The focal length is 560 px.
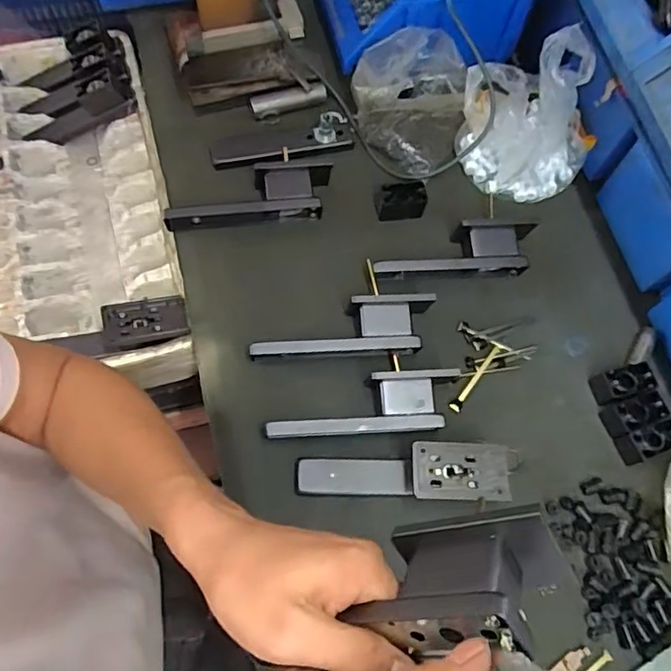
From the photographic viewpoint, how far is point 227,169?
64.8 cm

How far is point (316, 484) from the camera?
504 millimetres

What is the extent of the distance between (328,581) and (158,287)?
1.508 feet

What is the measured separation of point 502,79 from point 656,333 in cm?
32.6

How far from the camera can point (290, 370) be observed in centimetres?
56.0

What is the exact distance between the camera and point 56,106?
73.6 centimetres

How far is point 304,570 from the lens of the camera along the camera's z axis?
28.0 cm

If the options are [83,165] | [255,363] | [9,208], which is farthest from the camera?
[83,165]

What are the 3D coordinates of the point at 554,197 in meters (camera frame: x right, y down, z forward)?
(0.264, -0.166, 0.670)

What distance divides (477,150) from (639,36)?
194 millimetres

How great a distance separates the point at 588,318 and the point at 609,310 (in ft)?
0.09

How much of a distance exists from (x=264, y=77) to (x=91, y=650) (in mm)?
611

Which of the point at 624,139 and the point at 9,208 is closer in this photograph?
the point at 624,139

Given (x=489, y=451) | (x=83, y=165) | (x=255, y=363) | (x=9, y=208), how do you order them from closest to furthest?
(x=489, y=451), (x=255, y=363), (x=9, y=208), (x=83, y=165)

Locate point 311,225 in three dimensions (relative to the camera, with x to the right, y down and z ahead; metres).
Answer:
(-0.027, -0.125, 0.630)

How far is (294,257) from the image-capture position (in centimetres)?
61.1

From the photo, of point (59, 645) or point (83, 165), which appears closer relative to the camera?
point (59, 645)

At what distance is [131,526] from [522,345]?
0.45 meters

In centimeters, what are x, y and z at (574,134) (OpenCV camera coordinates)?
(27.8, -23.4, 64.8)

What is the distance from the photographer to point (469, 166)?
26.34 inches

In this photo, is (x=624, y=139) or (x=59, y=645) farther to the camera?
(x=624, y=139)

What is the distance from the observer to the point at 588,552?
51.0 centimetres

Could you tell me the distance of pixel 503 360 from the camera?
581mm
